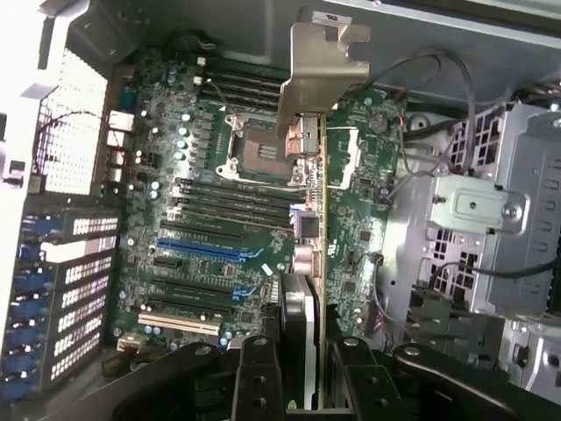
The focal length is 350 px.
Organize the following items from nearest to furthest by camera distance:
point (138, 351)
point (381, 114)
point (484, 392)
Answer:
point (484, 392)
point (138, 351)
point (381, 114)

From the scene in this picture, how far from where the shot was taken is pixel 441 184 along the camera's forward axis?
30.3 cm

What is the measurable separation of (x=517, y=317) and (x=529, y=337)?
3.8cm

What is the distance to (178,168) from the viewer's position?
0.372 m

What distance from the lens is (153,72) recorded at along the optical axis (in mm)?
369

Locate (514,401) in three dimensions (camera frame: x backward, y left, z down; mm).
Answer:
(-78, -54, 43)

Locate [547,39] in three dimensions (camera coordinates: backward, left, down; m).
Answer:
(-0.252, -0.197, -0.130)

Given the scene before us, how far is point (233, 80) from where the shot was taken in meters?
0.370

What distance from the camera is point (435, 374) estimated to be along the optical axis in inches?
3.59

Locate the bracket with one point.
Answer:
(320, 79)

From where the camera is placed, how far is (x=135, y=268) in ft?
1.225

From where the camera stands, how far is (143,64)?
368 millimetres

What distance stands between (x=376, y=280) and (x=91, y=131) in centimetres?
33.0

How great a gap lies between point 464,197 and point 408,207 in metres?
0.091

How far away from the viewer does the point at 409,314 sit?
0.341 m

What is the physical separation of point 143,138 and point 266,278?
20.2 cm

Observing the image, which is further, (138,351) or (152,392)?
(138,351)
